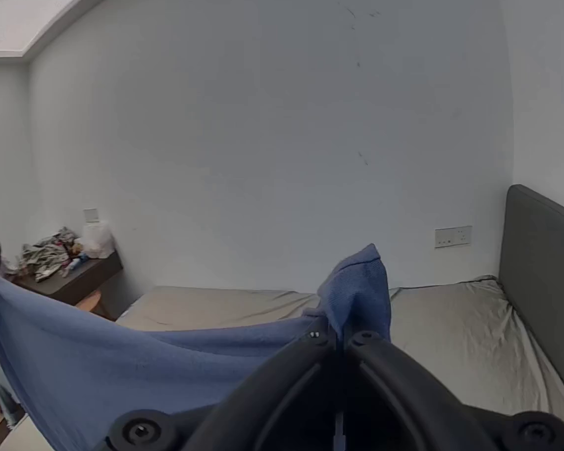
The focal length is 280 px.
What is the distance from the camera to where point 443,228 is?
3.637 feet

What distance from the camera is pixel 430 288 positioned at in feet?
3.957

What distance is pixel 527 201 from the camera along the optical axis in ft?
2.507

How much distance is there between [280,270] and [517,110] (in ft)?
4.371

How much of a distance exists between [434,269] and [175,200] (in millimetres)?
1358

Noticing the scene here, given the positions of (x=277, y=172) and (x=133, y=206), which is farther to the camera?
(x=133, y=206)

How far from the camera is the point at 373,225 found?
3.932 ft

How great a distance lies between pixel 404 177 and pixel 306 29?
2.488 feet

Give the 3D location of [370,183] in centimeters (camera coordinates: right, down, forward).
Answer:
(37.0, -17.5, 113.6)

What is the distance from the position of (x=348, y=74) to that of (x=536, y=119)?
0.773 m

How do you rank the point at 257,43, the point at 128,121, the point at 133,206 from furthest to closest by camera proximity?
1. the point at 133,206
2. the point at 128,121
3. the point at 257,43

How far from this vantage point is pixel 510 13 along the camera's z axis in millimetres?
630

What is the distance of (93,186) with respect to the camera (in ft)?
5.403

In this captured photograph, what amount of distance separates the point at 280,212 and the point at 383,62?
2.601ft

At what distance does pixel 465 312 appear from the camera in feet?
3.224

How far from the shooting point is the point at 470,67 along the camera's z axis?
83.3 centimetres

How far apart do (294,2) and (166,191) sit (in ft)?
3.688

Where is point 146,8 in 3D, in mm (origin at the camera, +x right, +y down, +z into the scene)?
(-817, -1133, 1141)

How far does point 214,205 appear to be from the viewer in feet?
4.569

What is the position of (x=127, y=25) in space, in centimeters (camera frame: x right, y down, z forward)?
(-96.2, -108.9, 120.5)

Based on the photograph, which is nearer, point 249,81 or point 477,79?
point 477,79

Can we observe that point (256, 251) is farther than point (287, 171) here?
Yes

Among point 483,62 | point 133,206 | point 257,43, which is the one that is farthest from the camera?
point 133,206
